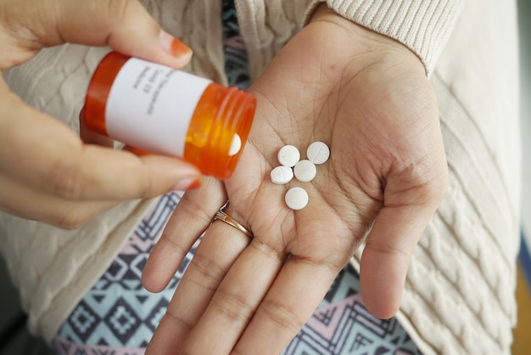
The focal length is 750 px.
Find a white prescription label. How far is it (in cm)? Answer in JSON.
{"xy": [153, 106], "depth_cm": 28.8}
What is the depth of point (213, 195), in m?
0.350
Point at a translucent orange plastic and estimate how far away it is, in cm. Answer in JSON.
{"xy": [202, 126], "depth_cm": 28.8}
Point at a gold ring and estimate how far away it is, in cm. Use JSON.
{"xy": [231, 222], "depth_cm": 34.5}
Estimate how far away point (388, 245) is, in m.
0.321
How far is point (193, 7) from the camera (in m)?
0.387
